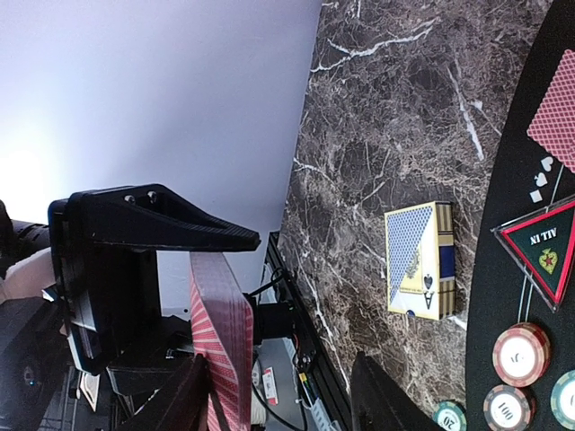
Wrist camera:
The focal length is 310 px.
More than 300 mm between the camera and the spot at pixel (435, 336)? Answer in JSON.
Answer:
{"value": false}
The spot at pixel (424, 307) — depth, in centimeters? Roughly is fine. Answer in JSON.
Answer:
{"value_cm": 22}
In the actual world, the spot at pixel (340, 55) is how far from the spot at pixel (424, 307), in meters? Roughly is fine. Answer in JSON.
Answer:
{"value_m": 0.34}
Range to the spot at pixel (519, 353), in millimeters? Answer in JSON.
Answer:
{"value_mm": 136}
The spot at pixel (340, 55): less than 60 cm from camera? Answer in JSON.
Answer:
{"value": true}
